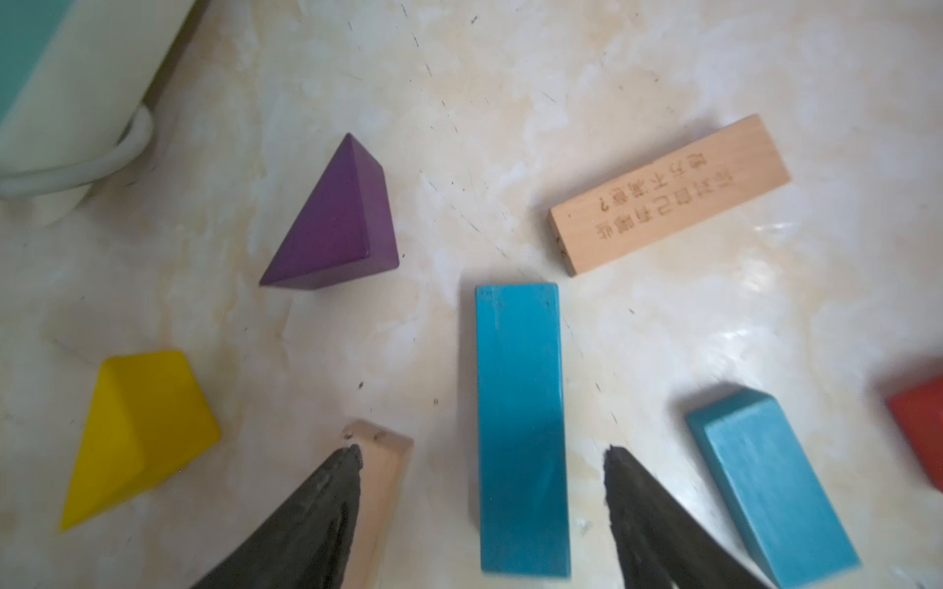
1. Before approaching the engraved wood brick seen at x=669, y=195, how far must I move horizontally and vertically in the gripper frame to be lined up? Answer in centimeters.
right: 6 cm and up: 6 cm
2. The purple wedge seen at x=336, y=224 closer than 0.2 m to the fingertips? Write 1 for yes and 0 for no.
1
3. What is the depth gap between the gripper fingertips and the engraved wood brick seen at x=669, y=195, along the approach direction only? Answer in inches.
2 in
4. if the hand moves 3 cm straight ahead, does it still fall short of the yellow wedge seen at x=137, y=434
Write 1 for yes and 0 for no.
0
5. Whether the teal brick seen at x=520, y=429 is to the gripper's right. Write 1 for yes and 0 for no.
1
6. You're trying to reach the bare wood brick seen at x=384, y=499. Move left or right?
left
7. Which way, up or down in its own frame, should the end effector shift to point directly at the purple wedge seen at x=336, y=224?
up
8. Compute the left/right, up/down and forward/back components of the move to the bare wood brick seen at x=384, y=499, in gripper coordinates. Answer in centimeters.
left: 3 cm, down: 2 cm and forward: 1 cm
